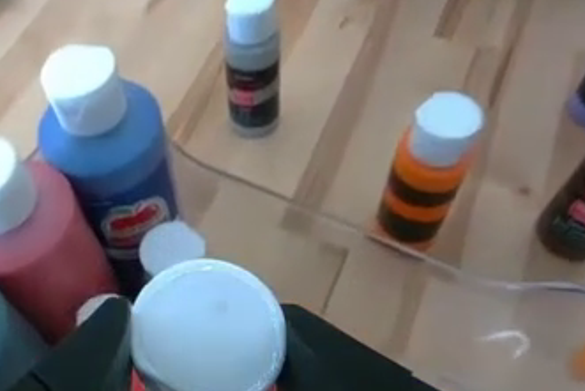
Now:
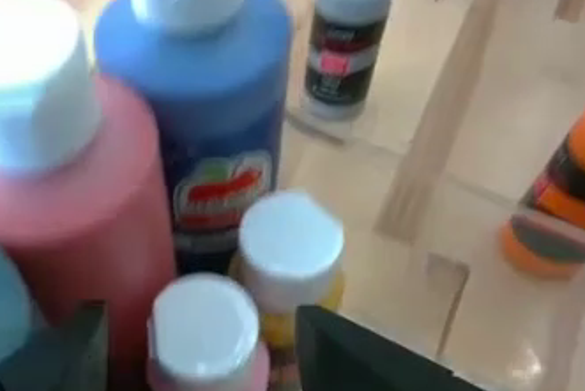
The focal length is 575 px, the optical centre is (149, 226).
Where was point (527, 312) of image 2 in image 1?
[388, 281]
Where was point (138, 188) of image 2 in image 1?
[65, 233]
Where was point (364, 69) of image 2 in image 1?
[269, 99]
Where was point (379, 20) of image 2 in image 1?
[272, 64]
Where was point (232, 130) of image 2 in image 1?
[127, 188]
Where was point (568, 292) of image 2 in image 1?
[419, 264]
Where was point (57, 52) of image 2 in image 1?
[3, 174]
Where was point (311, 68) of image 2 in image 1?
[230, 99]
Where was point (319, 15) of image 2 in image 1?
[227, 63]
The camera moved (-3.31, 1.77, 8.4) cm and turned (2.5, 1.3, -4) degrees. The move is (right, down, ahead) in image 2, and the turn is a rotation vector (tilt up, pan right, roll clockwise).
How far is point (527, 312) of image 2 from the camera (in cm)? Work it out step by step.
Match in image 1: (388, 281)
Lens distortion: small
Without the rotation = (388, 281) rotated by (-2.5, -1.3, 4) degrees = (369, 322)
Disparity in x = 369 - 527 = -158 px
Pixels from centre = 369 - 149 = 220 px
Depth = (focal length * move right - pixels from centre * move ahead) / disparity = (575 * (-3.31) - 220 * 8.4) / (-158) = (-1903.25 - 1848) / (-158) = -3751.25 / (-158) = 23.7 cm
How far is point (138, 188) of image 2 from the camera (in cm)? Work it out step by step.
Match in image 1: (65, 233)
Lens distortion: small
Without the rotation = (65, 233) rotated by (-2.5, -1.3, 4) degrees = (50, 252)
Disparity in x = 50 - 138 = -88 px
Pixels from centre = 50 - 149 = -99 px
Depth = (focal length * move right - pixels from centre * move ahead) / disparity = (575 * (-3.31) - (-99) * 8.4) / (-88) = (-1903.25 - (-831.6)) / (-88) = -1071.65 / (-88) = 12.2 cm
